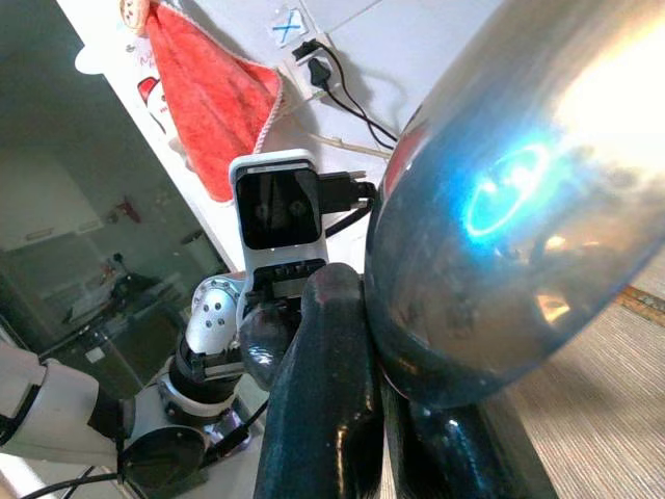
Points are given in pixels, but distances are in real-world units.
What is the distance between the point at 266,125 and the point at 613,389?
0.606m

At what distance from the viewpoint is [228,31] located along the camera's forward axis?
27.37 inches

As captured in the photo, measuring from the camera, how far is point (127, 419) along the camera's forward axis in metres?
0.337

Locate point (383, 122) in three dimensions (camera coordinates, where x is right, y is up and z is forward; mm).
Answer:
(86, 211, 711)

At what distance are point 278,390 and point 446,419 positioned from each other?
1.07 inches

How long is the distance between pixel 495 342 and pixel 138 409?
0.358 meters

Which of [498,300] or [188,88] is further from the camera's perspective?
[188,88]

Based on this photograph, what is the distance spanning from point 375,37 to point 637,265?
0.715 meters

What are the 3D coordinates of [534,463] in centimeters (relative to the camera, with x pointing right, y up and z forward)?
(3.0, -3.3, 6.2)

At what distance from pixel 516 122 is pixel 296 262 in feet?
0.566

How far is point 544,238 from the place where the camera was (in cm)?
5.6

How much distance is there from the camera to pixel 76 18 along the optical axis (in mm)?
727

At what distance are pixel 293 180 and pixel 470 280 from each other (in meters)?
0.163

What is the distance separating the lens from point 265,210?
0.220m

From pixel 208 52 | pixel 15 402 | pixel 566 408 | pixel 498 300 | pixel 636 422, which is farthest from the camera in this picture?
pixel 208 52

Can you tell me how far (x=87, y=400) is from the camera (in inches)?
12.31

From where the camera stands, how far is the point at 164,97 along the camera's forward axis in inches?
26.20

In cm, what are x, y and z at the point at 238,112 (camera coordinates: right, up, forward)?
(-15.4, 21.5, 67.1)

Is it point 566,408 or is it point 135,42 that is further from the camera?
point 135,42

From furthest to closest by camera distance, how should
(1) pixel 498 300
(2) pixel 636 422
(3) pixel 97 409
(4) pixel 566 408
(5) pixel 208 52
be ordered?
(5) pixel 208 52, (3) pixel 97 409, (4) pixel 566 408, (2) pixel 636 422, (1) pixel 498 300

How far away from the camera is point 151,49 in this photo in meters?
0.673

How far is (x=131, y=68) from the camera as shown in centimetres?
69.9

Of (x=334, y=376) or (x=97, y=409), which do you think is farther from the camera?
(x=97, y=409)
